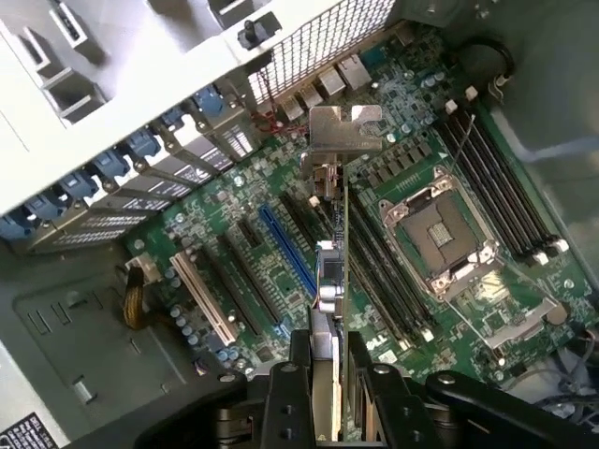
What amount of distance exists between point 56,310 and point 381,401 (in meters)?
0.200

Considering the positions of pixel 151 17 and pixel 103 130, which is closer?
pixel 103 130

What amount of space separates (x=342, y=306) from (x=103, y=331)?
17.3 centimetres

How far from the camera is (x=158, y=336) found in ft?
0.945

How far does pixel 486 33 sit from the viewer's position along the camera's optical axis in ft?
0.875

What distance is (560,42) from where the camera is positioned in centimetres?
22.0

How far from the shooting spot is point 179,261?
11.80 inches

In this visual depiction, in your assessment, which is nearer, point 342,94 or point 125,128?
point 125,128

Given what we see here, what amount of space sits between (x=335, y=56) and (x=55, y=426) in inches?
11.01

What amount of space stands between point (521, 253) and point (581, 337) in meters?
0.090

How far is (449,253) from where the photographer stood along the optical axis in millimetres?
311

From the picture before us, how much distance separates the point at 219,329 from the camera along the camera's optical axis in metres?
0.301

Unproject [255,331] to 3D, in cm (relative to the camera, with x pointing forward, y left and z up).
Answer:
(30.6, 3.6, -8.5)

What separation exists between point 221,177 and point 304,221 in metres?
0.079

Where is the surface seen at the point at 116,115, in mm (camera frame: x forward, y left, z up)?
(158, 79, 49)

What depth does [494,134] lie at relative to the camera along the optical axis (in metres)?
0.312

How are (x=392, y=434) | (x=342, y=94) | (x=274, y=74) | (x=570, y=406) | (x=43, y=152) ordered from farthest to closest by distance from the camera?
(x=570, y=406) → (x=342, y=94) → (x=274, y=74) → (x=43, y=152) → (x=392, y=434)

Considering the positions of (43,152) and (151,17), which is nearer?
(43,152)

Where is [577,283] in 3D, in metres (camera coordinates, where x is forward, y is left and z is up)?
(0.316, -0.242, -0.048)

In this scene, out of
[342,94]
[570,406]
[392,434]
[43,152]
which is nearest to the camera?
[392,434]

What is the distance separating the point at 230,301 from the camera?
0.311 m

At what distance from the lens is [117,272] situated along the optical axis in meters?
0.291

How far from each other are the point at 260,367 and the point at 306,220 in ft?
0.431
